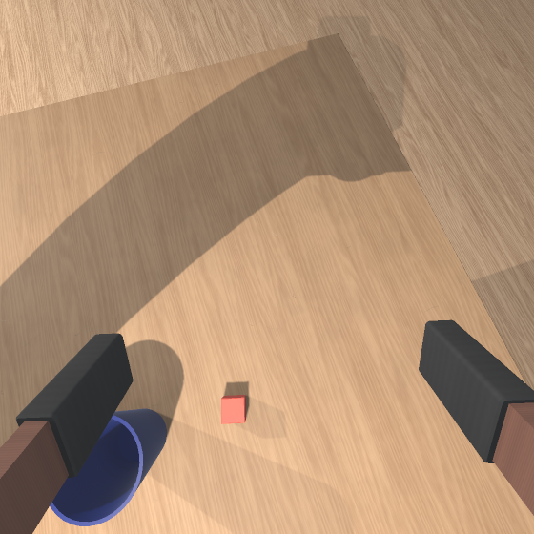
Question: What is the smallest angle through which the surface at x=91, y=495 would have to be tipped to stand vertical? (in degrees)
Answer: 7

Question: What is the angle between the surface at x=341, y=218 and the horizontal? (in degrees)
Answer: 0

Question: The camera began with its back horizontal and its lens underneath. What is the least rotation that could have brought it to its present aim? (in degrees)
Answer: 16

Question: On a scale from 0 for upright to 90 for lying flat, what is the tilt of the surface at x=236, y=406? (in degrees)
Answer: 90

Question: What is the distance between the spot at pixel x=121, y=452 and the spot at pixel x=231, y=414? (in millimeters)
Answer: 133

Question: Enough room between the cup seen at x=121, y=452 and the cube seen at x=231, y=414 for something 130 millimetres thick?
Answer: No.

